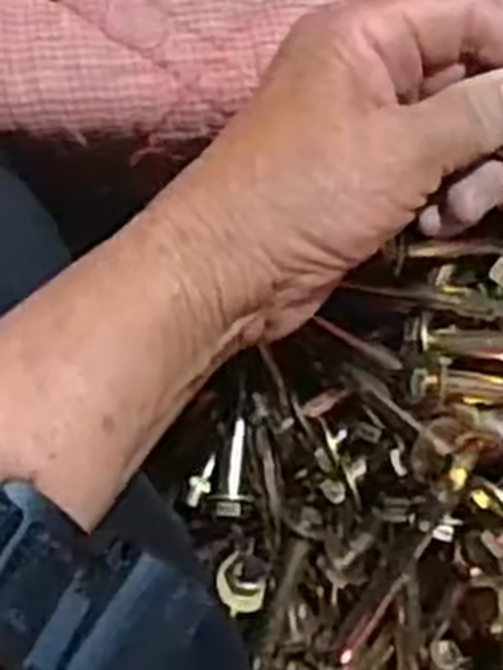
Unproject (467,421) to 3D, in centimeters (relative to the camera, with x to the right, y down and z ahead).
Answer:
(8.6, 3.4, 43.6)

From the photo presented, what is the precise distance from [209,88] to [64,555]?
0.162m

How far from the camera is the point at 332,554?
1.573 ft

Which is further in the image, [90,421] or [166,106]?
[166,106]

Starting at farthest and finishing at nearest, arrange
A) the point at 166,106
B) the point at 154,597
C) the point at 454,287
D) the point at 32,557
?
the point at 454,287 > the point at 166,106 > the point at 154,597 > the point at 32,557

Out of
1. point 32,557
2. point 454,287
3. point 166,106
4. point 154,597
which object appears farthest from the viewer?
point 454,287

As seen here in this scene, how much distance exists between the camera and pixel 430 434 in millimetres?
427

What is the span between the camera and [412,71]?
313mm

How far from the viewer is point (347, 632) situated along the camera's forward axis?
0.494m

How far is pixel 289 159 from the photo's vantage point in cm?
28.2

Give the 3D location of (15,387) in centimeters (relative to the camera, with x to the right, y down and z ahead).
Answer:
(-5.8, 1.3, 27.1)

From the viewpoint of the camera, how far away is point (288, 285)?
296 mm

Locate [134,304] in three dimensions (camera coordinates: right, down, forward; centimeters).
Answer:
(-3.0, -0.8, 27.7)

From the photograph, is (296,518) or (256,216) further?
(296,518)

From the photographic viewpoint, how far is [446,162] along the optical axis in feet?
0.970

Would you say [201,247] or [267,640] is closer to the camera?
[201,247]

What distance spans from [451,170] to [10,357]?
0.129 m

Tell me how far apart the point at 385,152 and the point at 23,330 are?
105mm

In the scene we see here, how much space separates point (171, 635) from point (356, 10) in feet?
0.605

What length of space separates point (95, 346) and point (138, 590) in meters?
0.072

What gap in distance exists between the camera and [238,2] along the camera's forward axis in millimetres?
362

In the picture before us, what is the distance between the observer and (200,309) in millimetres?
284

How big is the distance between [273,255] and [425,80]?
85 mm
